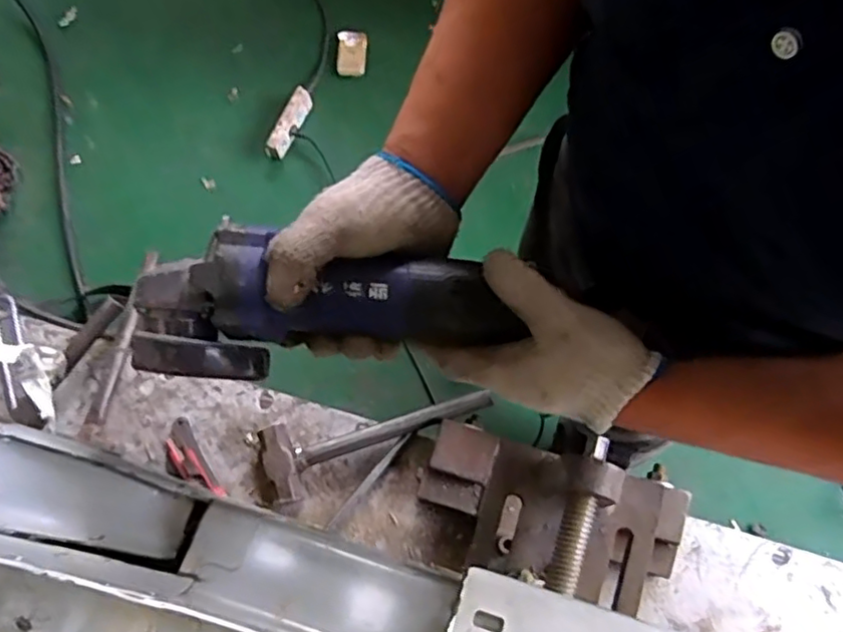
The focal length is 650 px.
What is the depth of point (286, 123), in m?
1.543
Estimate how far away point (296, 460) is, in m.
0.870
